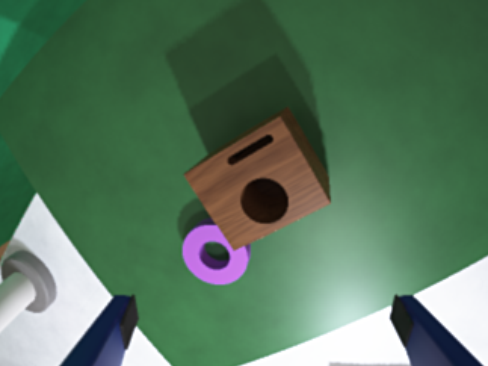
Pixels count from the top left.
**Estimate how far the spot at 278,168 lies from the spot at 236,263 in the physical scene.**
13 cm

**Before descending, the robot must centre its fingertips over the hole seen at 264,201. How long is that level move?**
3 cm

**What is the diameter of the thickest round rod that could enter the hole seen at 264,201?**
4 cm

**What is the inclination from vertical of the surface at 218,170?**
90 degrees

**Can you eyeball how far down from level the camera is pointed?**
69 degrees

